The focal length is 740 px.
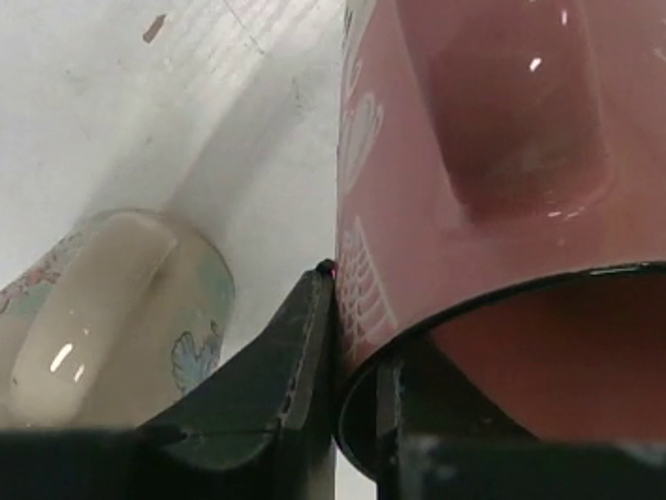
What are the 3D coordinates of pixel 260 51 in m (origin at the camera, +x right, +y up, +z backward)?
(-0.025, 0.069, -0.257)

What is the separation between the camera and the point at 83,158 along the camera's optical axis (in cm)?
28.8

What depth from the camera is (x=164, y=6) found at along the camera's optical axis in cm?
25.3

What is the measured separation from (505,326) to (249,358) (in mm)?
81

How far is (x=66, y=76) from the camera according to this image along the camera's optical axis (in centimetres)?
27.1

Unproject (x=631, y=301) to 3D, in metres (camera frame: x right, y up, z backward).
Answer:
(0.066, -0.011, -0.160)

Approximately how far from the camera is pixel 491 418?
0.260ft

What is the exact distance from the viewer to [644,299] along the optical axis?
15.8 centimetres

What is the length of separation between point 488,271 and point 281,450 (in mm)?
37

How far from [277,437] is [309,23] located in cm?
19.9

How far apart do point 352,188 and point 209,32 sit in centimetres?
15.1

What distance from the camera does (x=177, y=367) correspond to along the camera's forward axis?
241 millimetres

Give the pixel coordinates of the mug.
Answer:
(618, 126)

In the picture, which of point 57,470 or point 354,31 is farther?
point 354,31

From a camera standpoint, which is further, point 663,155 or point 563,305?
point 563,305

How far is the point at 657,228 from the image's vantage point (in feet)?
0.296

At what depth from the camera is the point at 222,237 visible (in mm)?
297

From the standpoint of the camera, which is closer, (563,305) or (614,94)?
(614,94)
